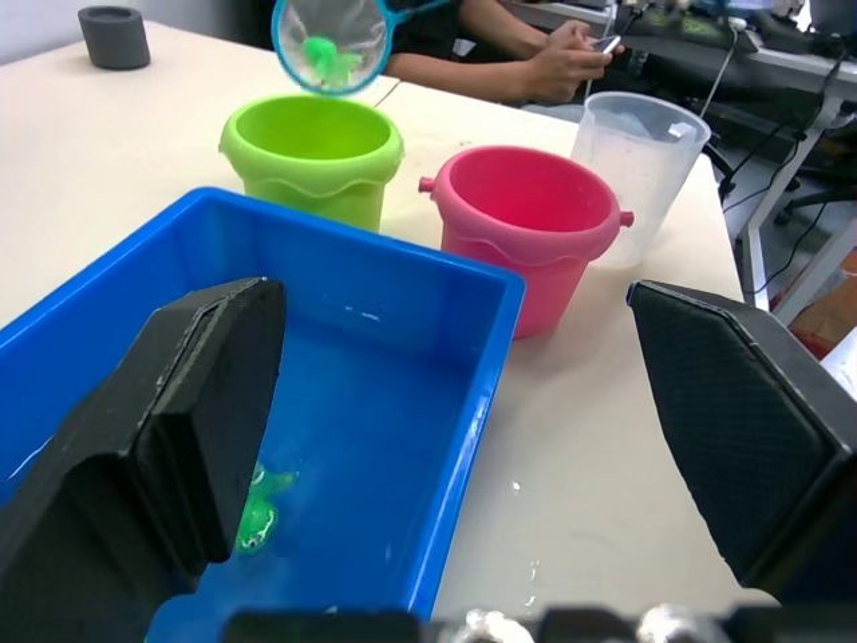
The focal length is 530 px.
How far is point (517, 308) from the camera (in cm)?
25.3
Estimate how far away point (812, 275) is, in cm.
119.3
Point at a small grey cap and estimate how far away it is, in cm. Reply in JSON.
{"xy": [114, 32], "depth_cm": 60.1}
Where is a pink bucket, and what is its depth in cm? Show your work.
Location: (525, 210)
Edges: (469, 150), (579, 281)
Apparent size = √((579 - 469)² + (281 - 150)²) = 171 px
Real size ≈ 11.1 cm
Distance from the camera = focal length · real size / apparent size = 530 · 11.1 / 171 = 34.4 cm
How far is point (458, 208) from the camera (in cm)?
29.9
